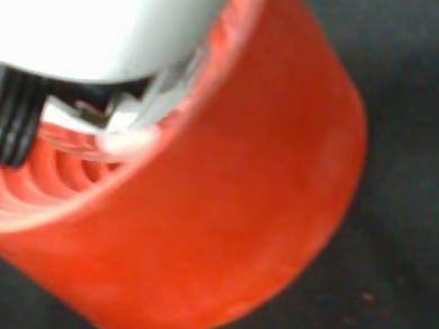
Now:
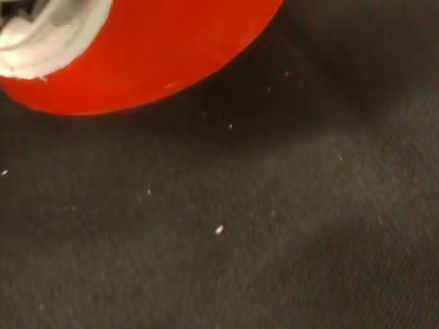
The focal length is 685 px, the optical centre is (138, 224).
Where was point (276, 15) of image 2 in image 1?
[352, 203]
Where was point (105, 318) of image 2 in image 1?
out of view
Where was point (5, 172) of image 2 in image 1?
out of view
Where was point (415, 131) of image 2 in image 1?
out of view
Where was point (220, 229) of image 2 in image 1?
out of view
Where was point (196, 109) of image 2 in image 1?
out of view
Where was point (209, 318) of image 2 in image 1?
out of view
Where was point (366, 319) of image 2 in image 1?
out of view
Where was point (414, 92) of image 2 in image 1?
out of view
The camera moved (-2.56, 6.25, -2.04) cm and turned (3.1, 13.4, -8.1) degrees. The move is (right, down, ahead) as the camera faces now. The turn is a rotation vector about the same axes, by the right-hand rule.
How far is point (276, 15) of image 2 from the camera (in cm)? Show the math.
In image 1: (352, 203)
Lens distortion: small
Corrected for the turn = (352, 203) rotated by (-3.1, -13.4, 8.1) degrees = (184, 258)
Disparity in y = 258 - 15 = 243 px
Pixels from centre = 258 - 224 = 34 px
Depth = (focal length * move down - pixels from centre * move ahead) / disparity = (685 * 6.25 - 34 * (-2.04)) / 243 = (4281.25 - (-69.36)) / 243 = 4350.61 / 243 = 17.9 cm
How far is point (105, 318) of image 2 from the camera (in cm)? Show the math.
In image 1: out of view, so can't triangulate
Estimated depth ~ 13.6 cm
